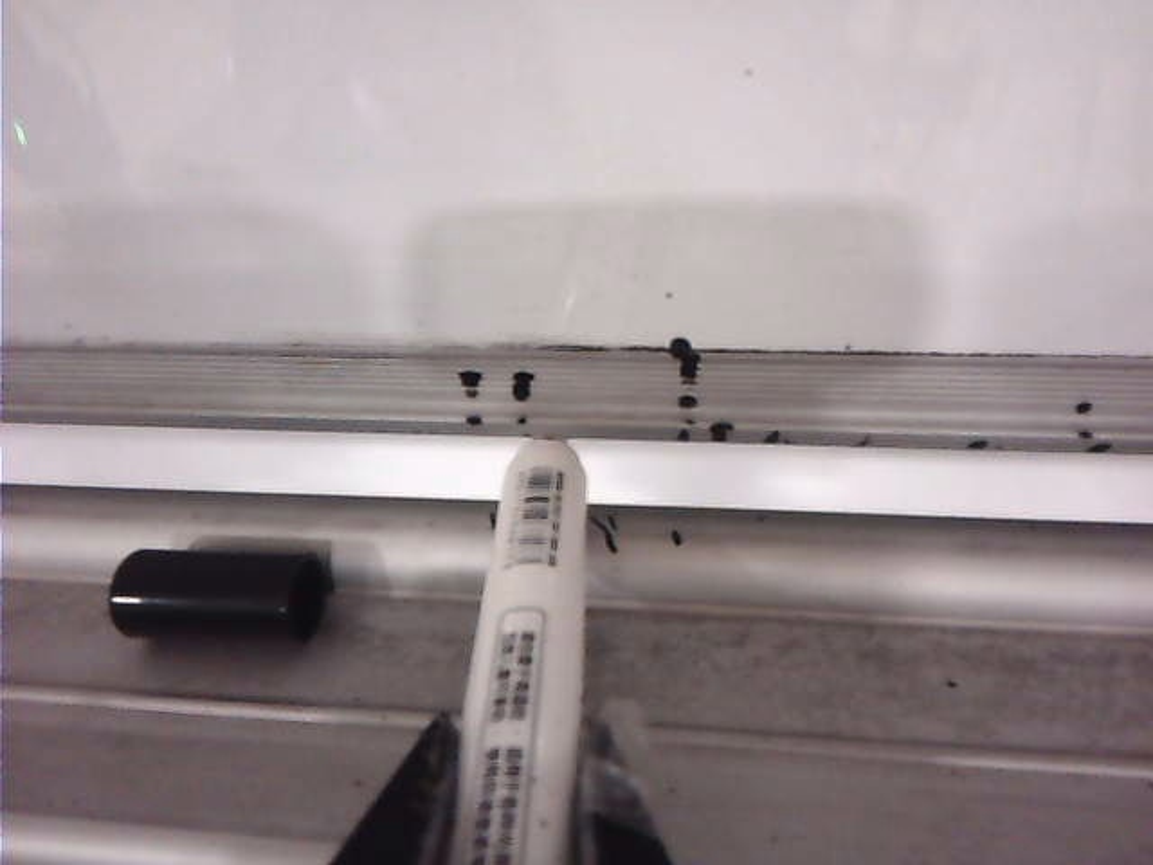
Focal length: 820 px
estimated width of the loose black cap at (222, 591): 1.3 cm
farther from lens, the loose black cap at (222, 591) or the marker at (519, 669): The loose black cap
